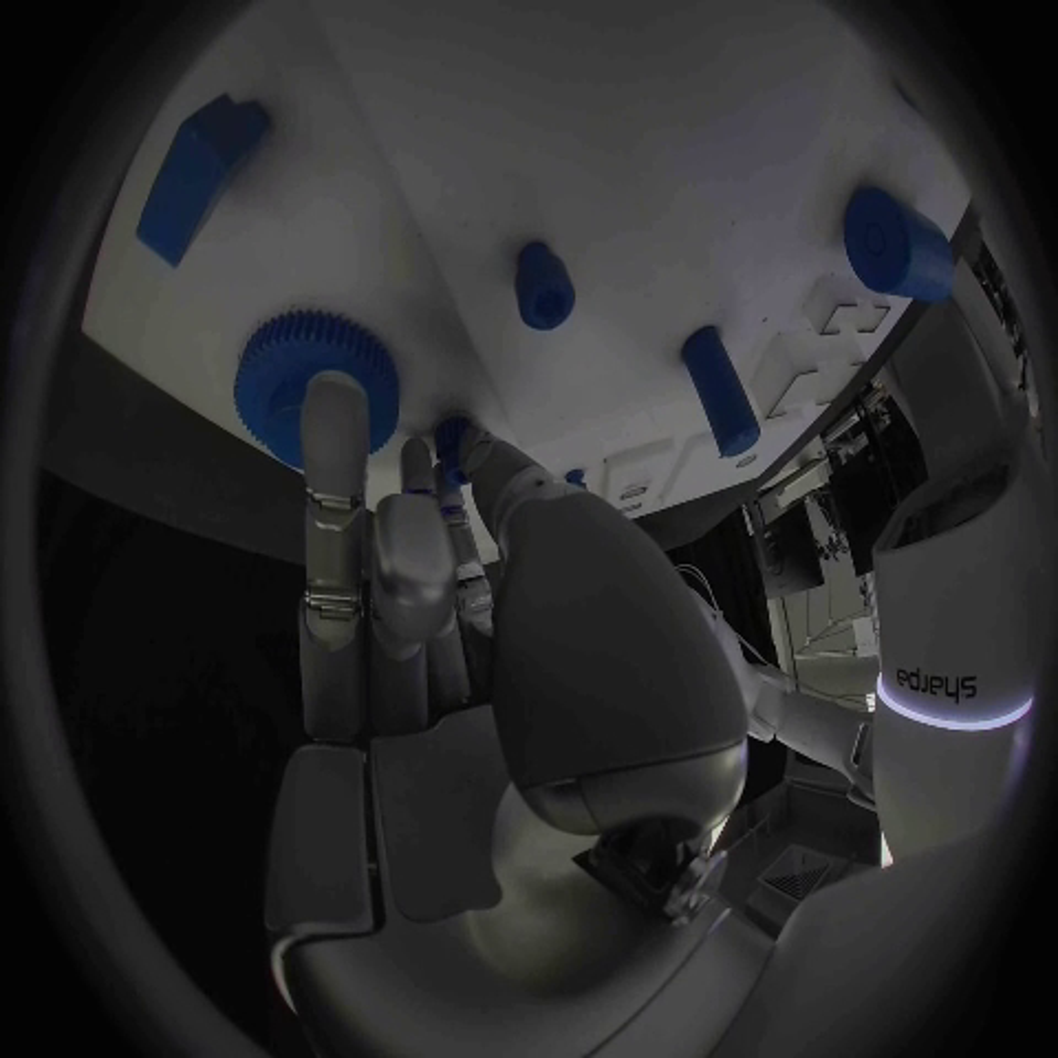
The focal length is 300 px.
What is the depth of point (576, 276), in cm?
6.8
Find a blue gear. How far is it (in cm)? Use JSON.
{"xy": [281, 373], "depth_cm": 6.9}
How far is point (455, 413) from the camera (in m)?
0.129
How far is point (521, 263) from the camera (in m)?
0.061
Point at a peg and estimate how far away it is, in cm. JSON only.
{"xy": [543, 285], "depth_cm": 5.6}
